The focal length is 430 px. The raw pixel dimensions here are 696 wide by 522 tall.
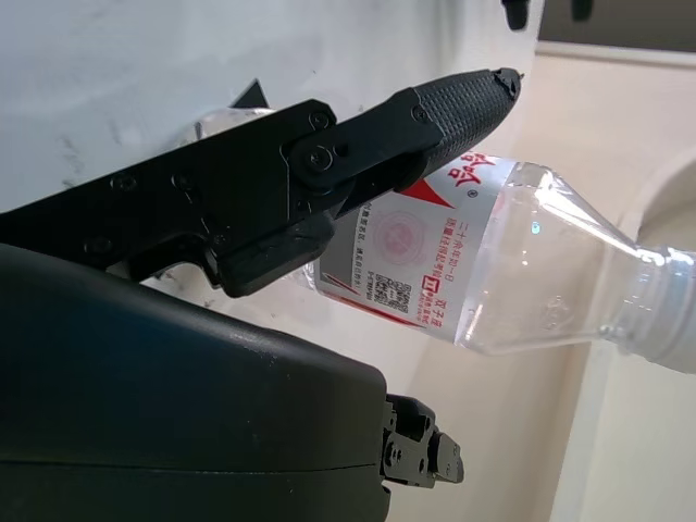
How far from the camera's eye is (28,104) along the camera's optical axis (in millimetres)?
105

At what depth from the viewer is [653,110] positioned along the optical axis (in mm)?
969

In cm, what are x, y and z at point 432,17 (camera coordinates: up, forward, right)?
(19.0, 33.0, 5.8)

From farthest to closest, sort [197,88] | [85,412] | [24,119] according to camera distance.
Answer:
[197,88]
[24,119]
[85,412]

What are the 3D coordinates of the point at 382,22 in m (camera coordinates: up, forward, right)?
(0.148, 0.262, 0.015)

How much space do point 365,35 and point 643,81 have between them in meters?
1.061

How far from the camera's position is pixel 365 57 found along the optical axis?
0.256 metres

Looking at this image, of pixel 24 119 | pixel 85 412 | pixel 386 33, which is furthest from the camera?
pixel 386 33

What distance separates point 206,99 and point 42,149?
6.1cm

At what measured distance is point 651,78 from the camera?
1003mm

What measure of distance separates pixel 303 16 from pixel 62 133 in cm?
12.5

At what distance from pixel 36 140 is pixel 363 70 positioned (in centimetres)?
19.4

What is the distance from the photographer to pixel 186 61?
0.475 feet

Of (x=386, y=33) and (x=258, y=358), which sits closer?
(x=258, y=358)

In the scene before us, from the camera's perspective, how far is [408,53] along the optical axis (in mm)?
313

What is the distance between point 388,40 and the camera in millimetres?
276

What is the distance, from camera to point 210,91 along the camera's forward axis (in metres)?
0.158

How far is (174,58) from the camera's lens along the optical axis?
0.140 m

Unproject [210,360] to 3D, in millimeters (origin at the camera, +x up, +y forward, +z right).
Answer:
(-14, 60, -21)

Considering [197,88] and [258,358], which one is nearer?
[258,358]

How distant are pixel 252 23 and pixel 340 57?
0.074 metres
